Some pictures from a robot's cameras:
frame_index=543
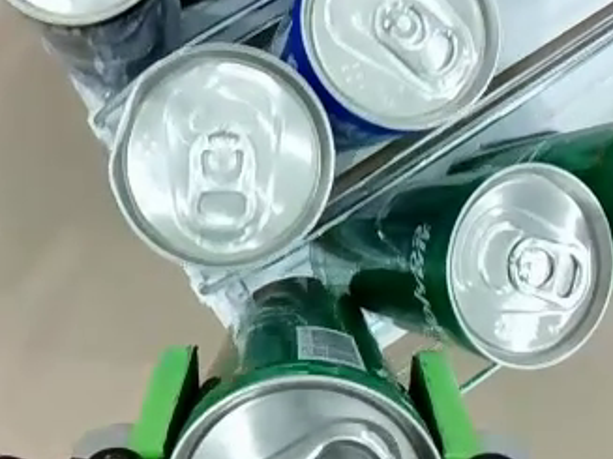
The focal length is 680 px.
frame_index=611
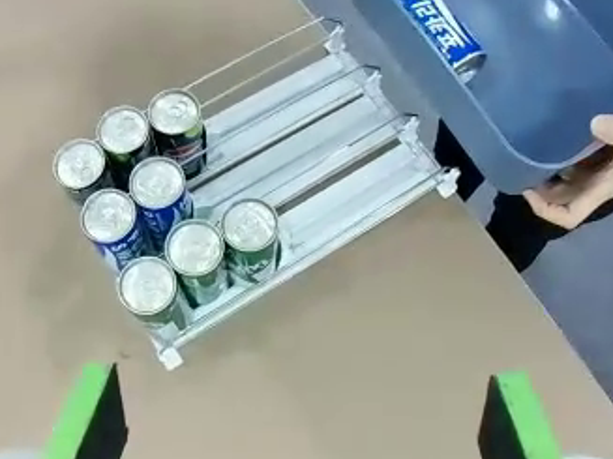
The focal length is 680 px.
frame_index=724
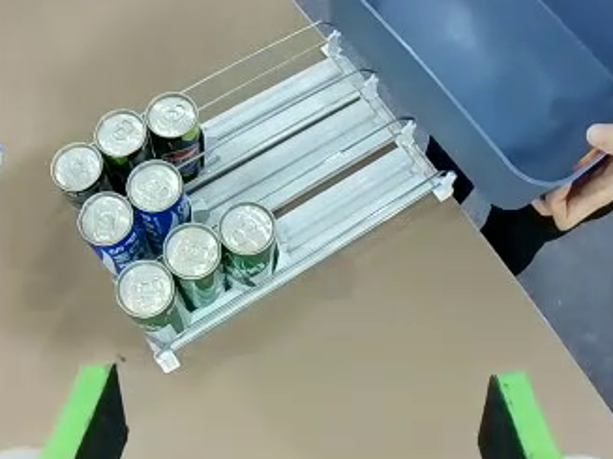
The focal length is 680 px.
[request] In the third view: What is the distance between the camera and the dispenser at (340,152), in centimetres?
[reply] 77.3cm
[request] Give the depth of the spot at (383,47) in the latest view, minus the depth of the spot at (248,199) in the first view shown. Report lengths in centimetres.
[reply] 39.0cm
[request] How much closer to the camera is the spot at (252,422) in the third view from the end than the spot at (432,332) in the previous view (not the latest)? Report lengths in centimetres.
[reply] 60.3cm
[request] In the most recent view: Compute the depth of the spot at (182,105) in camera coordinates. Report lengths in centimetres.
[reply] 65.0cm
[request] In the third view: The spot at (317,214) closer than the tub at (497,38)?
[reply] no
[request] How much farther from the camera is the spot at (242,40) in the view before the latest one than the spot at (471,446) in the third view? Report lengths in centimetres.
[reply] 14.8cm
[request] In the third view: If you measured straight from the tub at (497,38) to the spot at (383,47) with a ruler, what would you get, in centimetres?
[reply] 13.5cm
